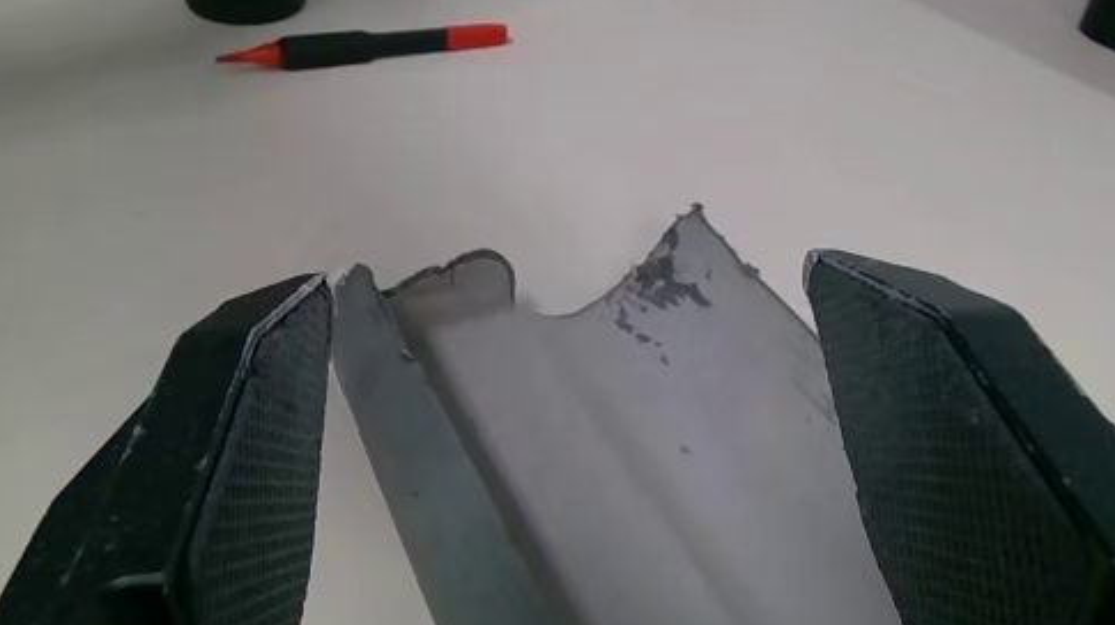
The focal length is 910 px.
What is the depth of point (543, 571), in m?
0.203
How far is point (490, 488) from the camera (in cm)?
22.0
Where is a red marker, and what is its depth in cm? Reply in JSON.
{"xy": [357, 47], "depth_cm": 40.6}
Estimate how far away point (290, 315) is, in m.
0.084
